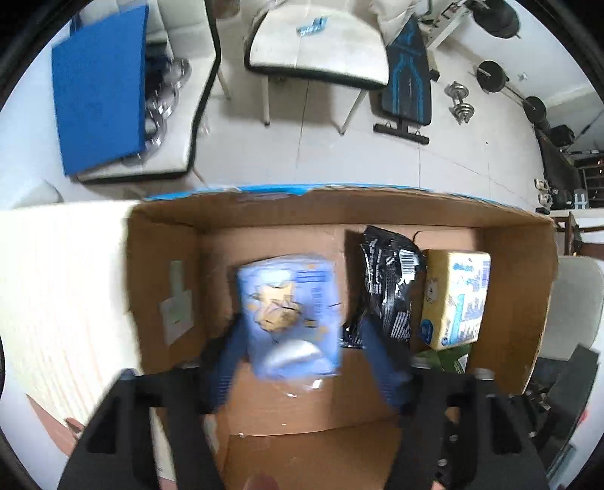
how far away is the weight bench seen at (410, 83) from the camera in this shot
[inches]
29.7in
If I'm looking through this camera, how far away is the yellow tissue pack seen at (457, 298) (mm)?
164mm
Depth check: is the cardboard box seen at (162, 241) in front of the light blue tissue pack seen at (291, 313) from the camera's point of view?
yes
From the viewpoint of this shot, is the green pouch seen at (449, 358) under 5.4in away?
no
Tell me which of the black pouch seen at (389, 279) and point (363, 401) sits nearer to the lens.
the black pouch seen at (389, 279)
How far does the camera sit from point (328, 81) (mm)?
512mm
